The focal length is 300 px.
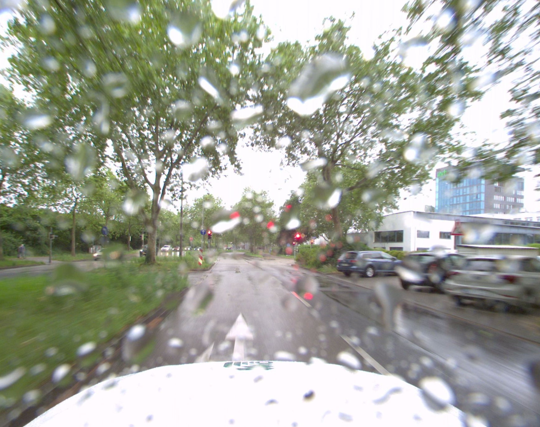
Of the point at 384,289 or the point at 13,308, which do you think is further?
the point at 384,289

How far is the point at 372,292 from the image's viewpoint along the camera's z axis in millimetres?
11201

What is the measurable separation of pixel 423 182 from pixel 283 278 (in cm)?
1492

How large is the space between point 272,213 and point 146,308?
72212 mm

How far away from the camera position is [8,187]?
2682 cm

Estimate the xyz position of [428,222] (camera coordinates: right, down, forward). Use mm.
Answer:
(30719, 1978, 62549)

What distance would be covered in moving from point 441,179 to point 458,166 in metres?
0.74

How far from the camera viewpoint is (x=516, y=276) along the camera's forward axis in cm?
793

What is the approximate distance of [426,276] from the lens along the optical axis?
1125 cm

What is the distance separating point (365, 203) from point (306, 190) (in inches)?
1281

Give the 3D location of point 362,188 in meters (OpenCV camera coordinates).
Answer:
(6.66, -1.67, 23.22)

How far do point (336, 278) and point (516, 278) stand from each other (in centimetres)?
911

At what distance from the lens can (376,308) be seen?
8016 millimetres

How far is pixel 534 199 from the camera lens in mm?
11649

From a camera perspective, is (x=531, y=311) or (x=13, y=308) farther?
(x=531, y=311)

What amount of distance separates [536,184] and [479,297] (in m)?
6.42

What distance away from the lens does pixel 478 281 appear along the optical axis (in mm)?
8335

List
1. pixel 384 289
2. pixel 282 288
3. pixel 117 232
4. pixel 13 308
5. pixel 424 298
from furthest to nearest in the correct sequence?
pixel 117 232 > pixel 384 289 > pixel 282 288 > pixel 424 298 > pixel 13 308

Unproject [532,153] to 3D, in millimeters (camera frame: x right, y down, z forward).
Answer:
(9388, -2029, 12101)

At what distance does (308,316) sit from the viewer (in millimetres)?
6621

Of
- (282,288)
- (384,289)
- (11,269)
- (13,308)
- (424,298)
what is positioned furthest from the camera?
(11,269)

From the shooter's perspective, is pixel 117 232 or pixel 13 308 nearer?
pixel 13 308

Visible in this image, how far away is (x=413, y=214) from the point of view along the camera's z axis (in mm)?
61084
